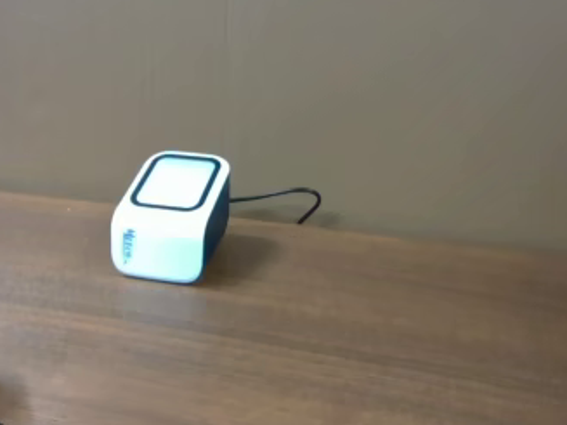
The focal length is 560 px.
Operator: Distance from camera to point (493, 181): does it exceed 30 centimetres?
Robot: Yes.
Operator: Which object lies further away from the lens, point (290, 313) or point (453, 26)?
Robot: Point (453, 26).
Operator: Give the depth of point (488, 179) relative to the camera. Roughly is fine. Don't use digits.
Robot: Sixty centimetres.
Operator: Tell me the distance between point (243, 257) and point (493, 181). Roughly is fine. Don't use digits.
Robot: Twenty-eight centimetres.
